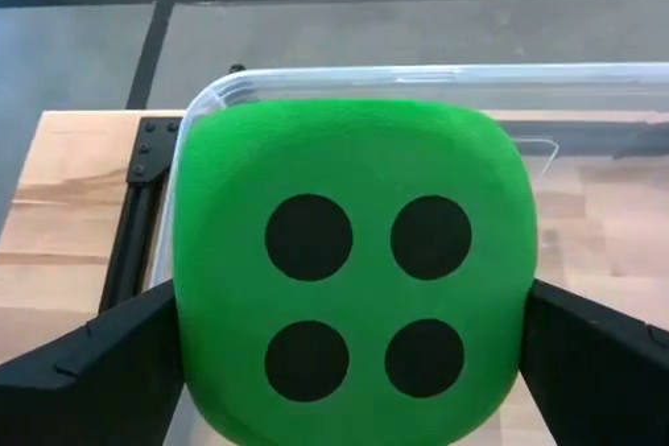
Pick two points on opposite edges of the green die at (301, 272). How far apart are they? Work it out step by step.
True span ~ 7.3 cm
Endpoints: (173, 272), (533, 272)
Span in the image = 533 - 173 = 360 px
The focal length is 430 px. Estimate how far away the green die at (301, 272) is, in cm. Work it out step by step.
Distance from the camera = focal length * true span / span in the image = 430 * 7.3 / 360 = 8.7 cm
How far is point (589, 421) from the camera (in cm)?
7.5
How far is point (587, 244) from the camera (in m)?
0.307
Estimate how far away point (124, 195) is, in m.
0.336
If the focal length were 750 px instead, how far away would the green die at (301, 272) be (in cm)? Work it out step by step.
Distance from the camera = focal length * true span / span in the image = 750 * 7.3 / 360 = 15.2 cm
